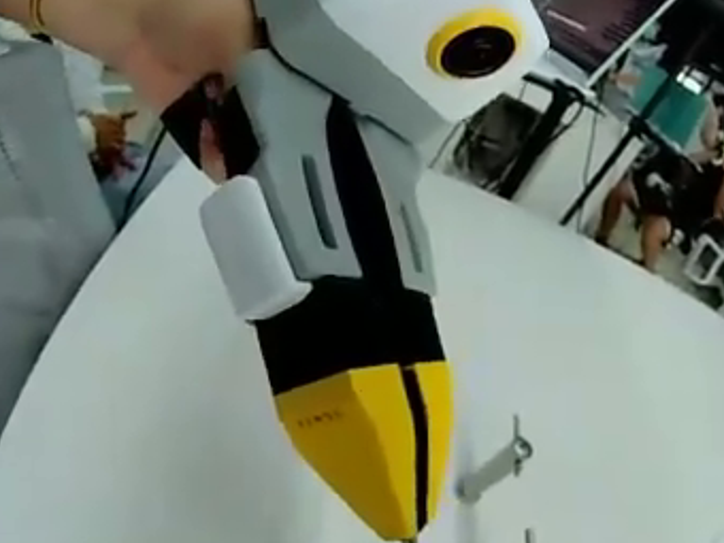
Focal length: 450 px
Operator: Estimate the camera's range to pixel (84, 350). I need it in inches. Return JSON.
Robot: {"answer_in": 9.4}
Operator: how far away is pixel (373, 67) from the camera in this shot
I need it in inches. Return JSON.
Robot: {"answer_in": 4.7}
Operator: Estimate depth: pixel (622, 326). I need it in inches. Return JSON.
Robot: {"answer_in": 18.2}
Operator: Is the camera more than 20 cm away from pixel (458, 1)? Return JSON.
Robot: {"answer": false}
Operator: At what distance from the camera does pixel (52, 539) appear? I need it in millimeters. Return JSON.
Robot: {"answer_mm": 153}
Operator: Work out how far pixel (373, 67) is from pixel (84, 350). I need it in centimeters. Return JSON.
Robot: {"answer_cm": 23.3}
